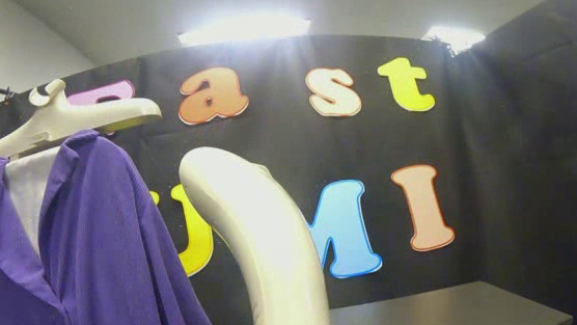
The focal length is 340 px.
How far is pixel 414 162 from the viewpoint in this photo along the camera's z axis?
108.9cm

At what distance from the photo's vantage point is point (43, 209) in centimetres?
38.0

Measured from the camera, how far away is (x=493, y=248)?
3.178 feet

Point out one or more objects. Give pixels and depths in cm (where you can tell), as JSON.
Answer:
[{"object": "pale garment steamer", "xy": [273, 323], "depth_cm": 11.1}, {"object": "hanger", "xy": [66, 122]}, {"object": "purple shirt", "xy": [81, 314], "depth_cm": 33.8}]

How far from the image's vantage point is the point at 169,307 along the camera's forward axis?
39.5 cm

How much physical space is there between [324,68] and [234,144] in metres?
0.480

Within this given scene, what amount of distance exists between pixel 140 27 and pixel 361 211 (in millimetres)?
2978

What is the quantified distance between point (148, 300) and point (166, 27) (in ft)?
10.702

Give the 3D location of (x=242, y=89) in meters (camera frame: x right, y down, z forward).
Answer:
(-0.156, -0.295, 1.154)

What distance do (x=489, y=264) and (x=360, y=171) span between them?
568 millimetres

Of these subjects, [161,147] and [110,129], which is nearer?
[110,129]

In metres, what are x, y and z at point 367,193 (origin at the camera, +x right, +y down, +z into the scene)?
(0.243, 0.104, 1.027)

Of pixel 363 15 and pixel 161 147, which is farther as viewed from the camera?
pixel 363 15

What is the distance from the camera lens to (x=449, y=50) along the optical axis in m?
1.332

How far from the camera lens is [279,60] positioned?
1.225 m

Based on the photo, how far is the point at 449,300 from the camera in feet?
1.785

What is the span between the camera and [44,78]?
2.127m

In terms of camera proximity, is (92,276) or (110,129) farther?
(110,129)
